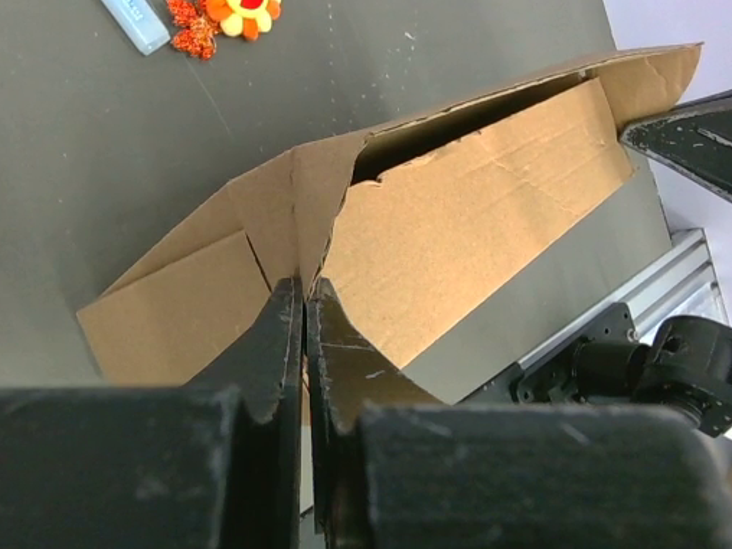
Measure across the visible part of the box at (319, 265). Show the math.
Actual size ≈ 32.2 cm
Edges: (86, 337), (632, 170)
Size in the image = sqrt((632 - 86)^2 + (337 - 170)^2) = 571 px
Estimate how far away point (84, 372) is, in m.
0.33
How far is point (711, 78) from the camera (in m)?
0.64
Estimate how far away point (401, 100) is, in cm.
47.9
